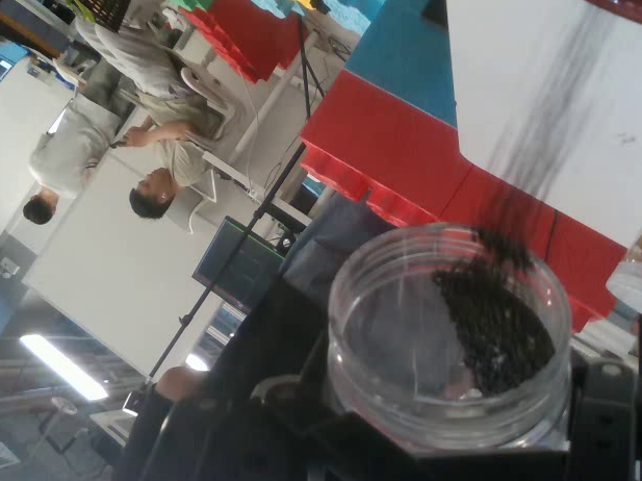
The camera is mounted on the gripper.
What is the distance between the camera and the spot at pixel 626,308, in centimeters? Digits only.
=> 132.5
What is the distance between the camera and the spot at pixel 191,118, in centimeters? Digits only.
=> 289.4
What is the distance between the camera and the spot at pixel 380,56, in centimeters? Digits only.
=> 109.4
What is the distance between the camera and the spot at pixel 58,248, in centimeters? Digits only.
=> 322.5
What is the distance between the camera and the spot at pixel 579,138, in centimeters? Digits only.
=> 52.3
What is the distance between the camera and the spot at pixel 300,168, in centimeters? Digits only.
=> 297.1
